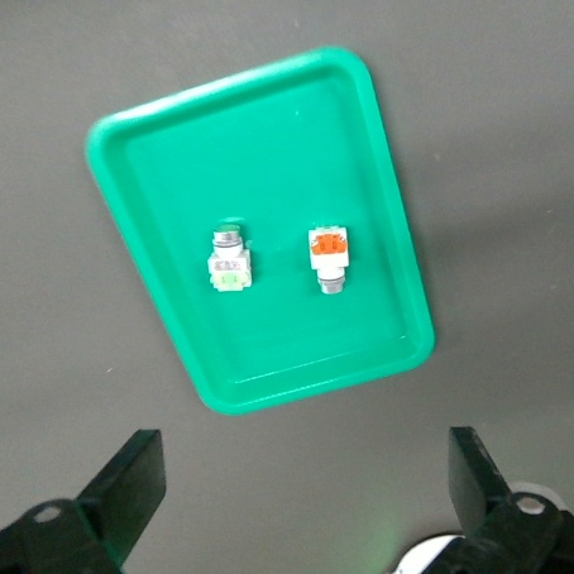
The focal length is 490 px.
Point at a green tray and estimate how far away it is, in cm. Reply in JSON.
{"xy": [274, 149], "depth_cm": 47.0}
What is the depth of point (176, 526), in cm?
64.6
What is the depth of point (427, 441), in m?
0.607
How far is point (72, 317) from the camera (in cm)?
52.9
